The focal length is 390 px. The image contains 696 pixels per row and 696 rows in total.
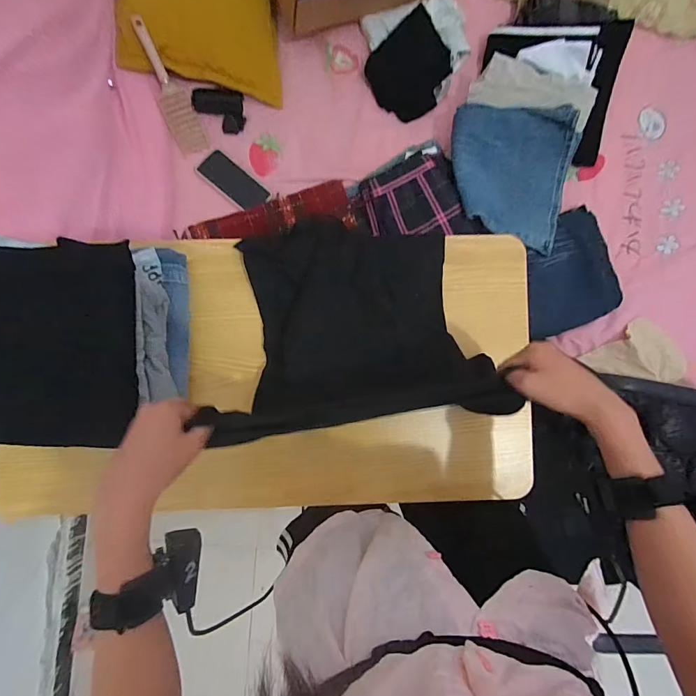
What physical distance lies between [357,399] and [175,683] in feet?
1.103

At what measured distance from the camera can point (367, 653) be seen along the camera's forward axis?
13.16 inches

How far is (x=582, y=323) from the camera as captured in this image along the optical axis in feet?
2.916

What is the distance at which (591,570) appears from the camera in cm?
44.3

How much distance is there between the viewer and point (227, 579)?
21.11 inches

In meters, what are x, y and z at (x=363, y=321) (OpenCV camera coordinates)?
(0.022, -0.035, 0.554)

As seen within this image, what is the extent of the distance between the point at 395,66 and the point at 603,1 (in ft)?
1.541

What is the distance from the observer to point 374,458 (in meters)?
0.567

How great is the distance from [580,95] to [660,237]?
39.1 cm

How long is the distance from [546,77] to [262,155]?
61.8 centimetres

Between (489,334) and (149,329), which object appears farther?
(489,334)

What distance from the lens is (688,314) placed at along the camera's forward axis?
0.943 metres

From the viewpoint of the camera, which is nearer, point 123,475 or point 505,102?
point 123,475

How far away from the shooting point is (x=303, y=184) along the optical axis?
0.911 meters

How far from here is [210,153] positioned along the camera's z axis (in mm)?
908

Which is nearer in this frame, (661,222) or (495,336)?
(495,336)

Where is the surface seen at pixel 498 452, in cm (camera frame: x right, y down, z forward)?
(22.7, 16.0, 57.1)

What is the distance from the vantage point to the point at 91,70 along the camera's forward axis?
2.442ft

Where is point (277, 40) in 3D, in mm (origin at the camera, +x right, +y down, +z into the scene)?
(-161, -704, 927)

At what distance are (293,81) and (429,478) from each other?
917 millimetres

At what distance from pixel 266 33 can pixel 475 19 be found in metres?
0.491

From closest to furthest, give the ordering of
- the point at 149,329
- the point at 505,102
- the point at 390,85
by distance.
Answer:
the point at 149,329 → the point at 505,102 → the point at 390,85

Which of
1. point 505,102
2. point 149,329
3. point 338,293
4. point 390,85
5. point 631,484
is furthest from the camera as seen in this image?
point 390,85
